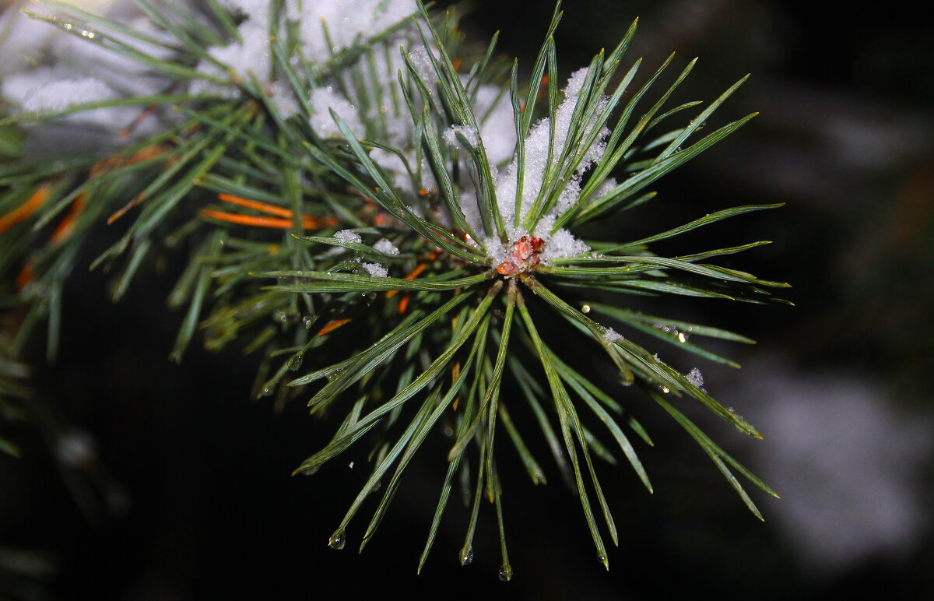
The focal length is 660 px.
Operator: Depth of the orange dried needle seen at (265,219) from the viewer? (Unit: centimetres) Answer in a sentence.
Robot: In this image, the depth of the orange dried needle seen at (265,219) is roughly 13.3 cm.
